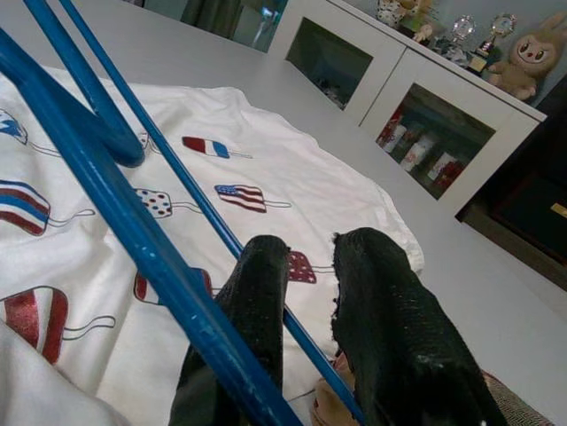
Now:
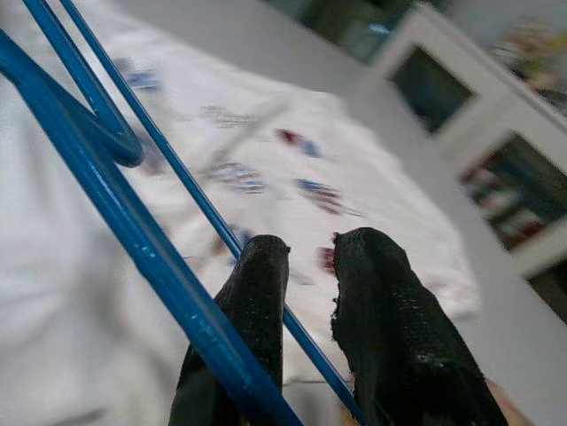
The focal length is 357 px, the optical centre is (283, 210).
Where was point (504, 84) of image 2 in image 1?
[395, 42]
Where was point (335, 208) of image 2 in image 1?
[260, 205]
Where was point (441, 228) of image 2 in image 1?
[371, 194]
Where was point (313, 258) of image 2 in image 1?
hidden
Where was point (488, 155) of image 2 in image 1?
[394, 110]
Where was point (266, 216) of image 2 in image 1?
[186, 236]
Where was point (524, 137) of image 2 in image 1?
[424, 86]
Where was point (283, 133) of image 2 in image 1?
[187, 141]
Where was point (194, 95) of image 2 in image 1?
hidden
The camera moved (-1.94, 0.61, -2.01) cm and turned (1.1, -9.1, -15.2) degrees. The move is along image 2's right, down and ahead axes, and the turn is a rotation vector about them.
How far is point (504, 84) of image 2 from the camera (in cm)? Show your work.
In image 1: (395, 42)
Lens distortion: small
Corrected for the turn = (395, 42) rotated by (-1.1, 9.1, 15.2) degrees = (503, 83)
Shift in x = 503 - 504 = -1 px, too small to triangulate
Depth: about 91.0 cm
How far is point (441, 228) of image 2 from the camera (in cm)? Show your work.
In image 1: (371, 194)
Lens distortion: small
Corrected for the turn = (371, 194) rotated by (-1.1, 9.1, 15.2) degrees = (434, 233)
Shift in x = 434 - 441 = -7 px, too small to triangulate
Depth: about 47.9 cm
